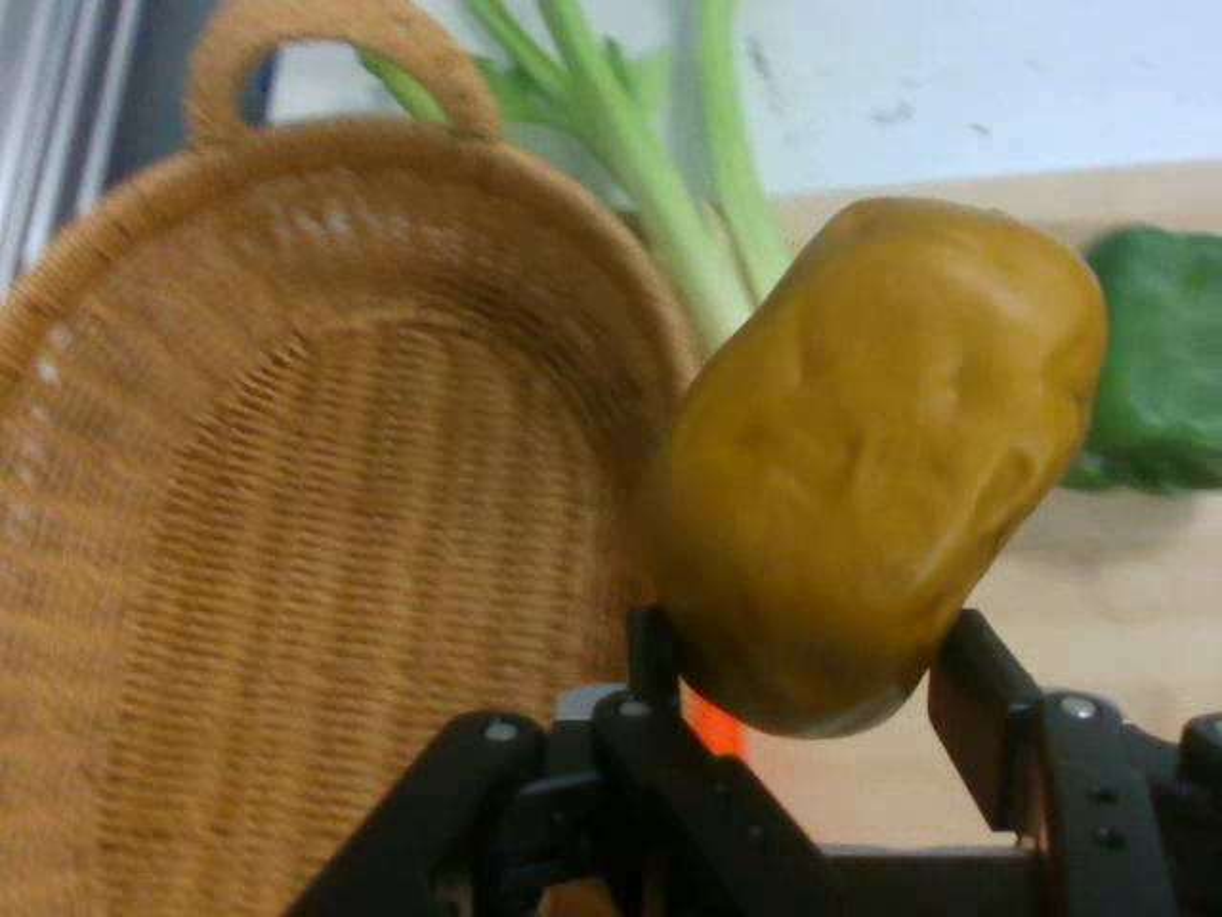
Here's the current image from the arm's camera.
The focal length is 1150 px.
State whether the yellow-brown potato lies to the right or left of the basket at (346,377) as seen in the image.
right
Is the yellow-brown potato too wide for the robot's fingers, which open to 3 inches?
No.
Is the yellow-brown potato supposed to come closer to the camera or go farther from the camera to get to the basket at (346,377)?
farther
